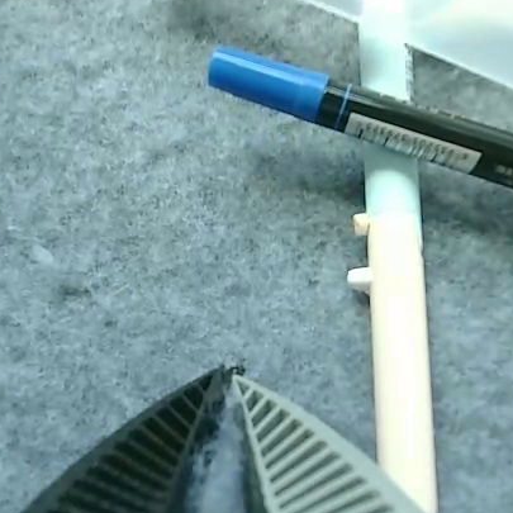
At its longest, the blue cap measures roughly 25 millimeters.
